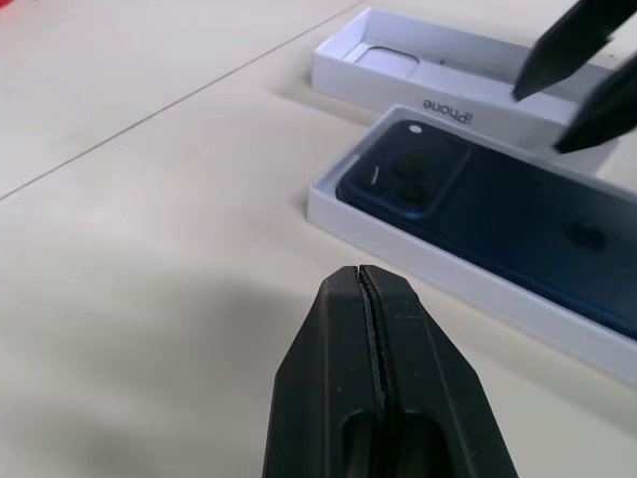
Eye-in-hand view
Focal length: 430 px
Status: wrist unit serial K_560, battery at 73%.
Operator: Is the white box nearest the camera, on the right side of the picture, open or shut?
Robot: The white box is open.
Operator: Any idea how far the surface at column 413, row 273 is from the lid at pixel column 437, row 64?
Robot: 20.9 cm
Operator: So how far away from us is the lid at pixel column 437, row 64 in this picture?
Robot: 31.7 cm
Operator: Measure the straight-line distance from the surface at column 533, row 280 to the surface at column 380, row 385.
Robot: 11.2 cm
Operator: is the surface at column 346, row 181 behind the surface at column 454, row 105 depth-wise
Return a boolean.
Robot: false
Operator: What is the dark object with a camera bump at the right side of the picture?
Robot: It is a dark blue smartphone.
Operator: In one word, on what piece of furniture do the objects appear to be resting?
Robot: Table
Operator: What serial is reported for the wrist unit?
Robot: The serial is K_560.
